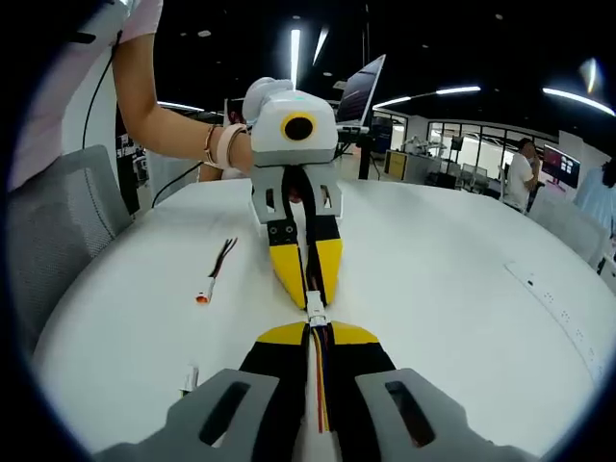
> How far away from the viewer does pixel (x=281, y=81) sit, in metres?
About 0.152 metres from the camera.
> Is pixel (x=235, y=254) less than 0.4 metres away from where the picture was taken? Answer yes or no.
Yes
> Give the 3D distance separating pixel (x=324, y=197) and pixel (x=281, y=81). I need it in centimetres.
Around 12.4 centimetres.
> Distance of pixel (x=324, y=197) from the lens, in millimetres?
182 millimetres, roughly.
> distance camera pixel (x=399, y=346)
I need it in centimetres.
The camera is 11.2 centimetres from pixel (x=399, y=346).
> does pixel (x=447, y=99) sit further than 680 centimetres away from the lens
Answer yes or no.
No
